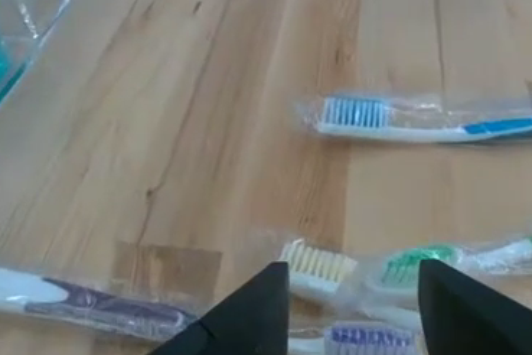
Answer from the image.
How much more forward travel do the fingers need to be level with the blue-and-white toothbrush seen at 356,117 (centimeters)?
The blue-and-white toothbrush seen at 356,117: 10.1 centimeters.
